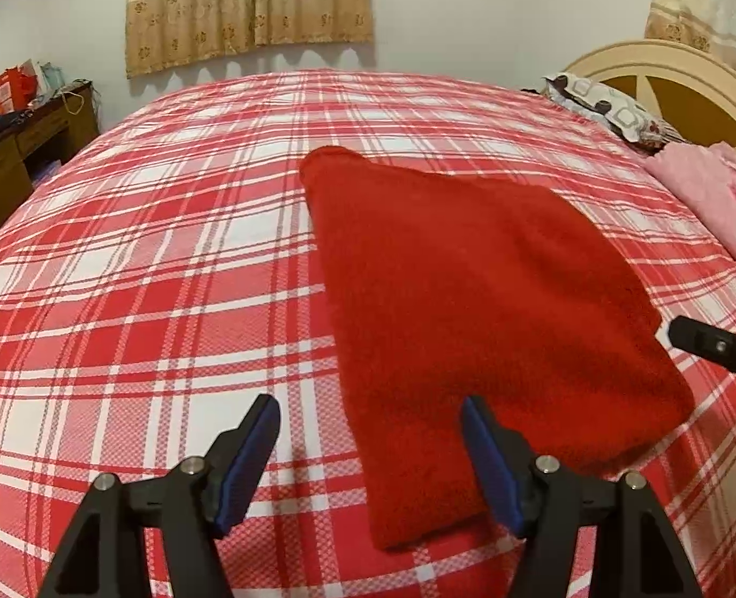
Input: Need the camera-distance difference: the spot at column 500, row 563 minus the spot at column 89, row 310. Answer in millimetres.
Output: Depth difference is -84 millimetres.
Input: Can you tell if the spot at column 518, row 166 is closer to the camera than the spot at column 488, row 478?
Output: No
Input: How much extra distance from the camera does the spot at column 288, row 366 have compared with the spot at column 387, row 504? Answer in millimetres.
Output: The gap is 53 millimetres.
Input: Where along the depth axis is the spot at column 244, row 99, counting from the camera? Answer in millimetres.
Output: Maybe 632 millimetres.
